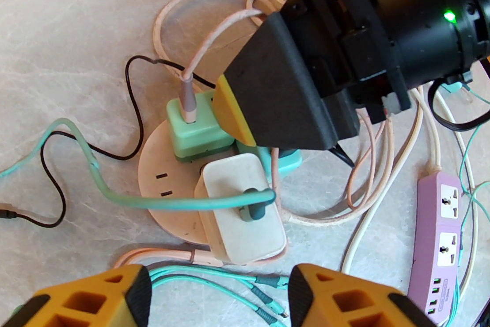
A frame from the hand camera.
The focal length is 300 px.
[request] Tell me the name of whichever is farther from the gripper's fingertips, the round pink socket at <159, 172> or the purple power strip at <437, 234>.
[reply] purple power strip
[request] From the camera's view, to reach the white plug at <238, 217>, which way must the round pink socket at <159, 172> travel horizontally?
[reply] right
